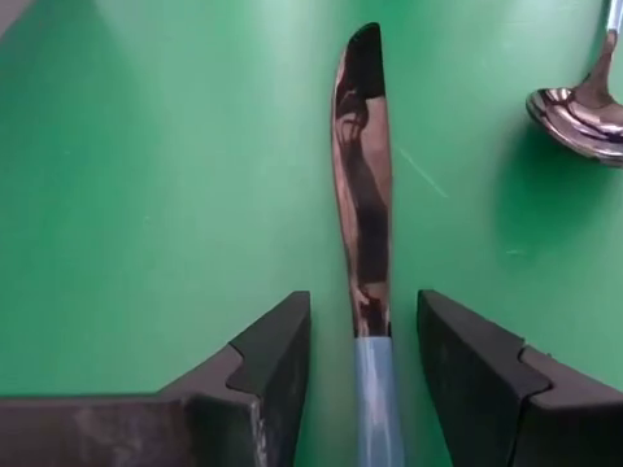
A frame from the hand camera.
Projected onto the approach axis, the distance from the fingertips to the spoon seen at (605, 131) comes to 2.0 cm.
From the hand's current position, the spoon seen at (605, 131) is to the right.
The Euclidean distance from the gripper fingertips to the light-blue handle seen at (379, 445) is 3.3 cm.
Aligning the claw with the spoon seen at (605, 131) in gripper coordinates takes 6.4 cm right and 4.4 cm up.
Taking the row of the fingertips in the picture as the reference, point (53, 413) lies below it.
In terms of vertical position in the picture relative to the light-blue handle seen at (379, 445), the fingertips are further up.
